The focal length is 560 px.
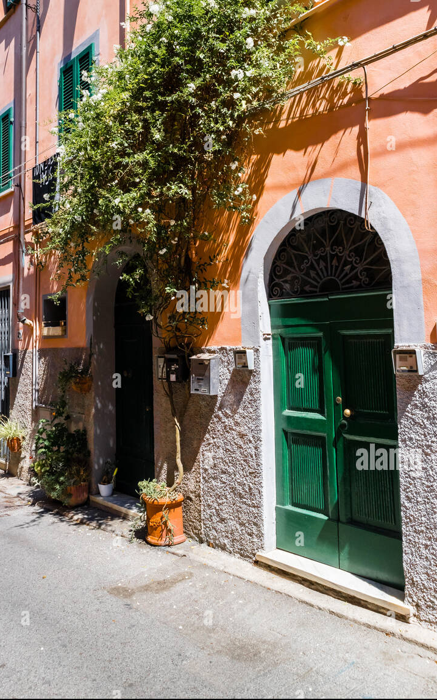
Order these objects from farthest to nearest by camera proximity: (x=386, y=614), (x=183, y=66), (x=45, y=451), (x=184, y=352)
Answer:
(x=45, y=451) → (x=184, y=352) → (x=183, y=66) → (x=386, y=614)

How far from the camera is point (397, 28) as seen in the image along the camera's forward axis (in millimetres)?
4221

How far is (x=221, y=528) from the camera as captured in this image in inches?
221

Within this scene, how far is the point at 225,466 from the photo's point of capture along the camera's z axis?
5534 millimetres

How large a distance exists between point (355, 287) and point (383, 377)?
2.56 ft

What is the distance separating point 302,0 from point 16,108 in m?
6.52

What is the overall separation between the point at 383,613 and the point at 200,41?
4.99 metres

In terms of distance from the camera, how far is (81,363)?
776cm

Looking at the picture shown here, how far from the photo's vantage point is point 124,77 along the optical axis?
17.7 ft

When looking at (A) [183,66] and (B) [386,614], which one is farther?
(A) [183,66]

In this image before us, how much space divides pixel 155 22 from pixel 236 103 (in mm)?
1088

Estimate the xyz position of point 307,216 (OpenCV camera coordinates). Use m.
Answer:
(0.78, -1.17, 4.88)

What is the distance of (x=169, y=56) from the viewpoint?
16.7ft

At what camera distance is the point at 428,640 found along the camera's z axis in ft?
12.6

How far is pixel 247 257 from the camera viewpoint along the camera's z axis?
537 centimetres

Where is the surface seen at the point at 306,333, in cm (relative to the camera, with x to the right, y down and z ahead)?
(79, -15, 501)

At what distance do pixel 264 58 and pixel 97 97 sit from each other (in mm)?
1769

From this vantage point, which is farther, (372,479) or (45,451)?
(45,451)

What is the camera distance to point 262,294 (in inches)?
208

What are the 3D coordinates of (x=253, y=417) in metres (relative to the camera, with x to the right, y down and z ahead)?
(0.32, 0.62, 5.25)

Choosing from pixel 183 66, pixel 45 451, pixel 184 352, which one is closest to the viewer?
pixel 183 66

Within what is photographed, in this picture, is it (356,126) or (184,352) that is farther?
(184,352)

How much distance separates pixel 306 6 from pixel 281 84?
2.36 feet
